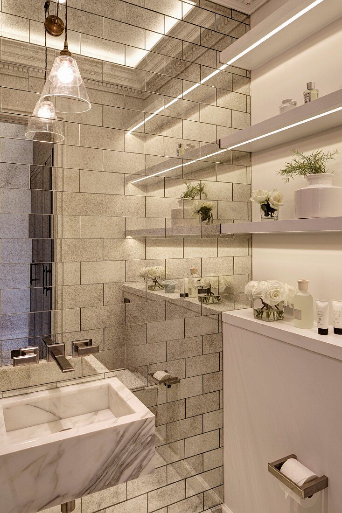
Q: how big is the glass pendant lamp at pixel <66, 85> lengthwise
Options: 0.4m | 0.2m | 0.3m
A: 0.2m
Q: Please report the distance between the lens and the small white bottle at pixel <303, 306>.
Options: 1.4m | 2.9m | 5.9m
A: 1.4m
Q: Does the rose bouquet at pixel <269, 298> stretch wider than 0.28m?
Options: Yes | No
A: No
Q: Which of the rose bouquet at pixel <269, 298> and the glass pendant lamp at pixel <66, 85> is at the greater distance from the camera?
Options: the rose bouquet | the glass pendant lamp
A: the rose bouquet
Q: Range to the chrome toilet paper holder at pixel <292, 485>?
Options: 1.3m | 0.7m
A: 1.3m
